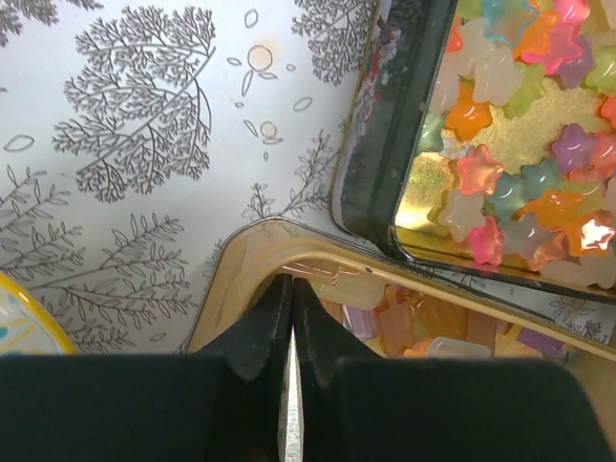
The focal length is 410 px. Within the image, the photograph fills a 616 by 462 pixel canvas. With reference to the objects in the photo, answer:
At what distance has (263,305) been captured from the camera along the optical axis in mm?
111

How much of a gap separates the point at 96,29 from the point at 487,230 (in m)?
0.167

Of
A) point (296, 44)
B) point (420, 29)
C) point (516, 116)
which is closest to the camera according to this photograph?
point (420, 29)

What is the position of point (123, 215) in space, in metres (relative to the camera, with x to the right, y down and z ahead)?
(-0.067, -0.005, 0.147)

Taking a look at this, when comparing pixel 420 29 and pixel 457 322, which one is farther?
pixel 457 322

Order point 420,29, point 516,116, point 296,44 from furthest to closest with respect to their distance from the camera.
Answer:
1. point 516,116
2. point 296,44
3. point 420,29

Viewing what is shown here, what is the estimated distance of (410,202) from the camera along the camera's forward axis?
0.557 ft

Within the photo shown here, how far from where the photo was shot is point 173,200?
0.494ft

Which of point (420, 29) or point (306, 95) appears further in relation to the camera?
point (306, 95)

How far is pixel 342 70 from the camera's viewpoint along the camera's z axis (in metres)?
0.159

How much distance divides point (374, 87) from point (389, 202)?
1.68 inches

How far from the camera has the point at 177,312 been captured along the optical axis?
6.23 inches

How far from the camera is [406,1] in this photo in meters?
0.139

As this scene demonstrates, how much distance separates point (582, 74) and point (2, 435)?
0.220m

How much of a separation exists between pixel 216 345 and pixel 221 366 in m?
0.052

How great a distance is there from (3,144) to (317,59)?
113 mm

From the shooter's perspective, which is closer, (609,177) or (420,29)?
(420,29)

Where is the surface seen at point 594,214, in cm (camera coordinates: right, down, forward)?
(13.0, -0.7, 18.9)

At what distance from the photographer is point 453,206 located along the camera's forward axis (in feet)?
0.567

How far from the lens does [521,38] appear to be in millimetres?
168

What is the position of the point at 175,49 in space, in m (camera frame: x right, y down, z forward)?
(-0.046, -0.063, 0.142)

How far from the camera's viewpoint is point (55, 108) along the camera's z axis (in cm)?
13.5

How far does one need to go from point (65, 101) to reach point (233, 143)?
58 millimetres
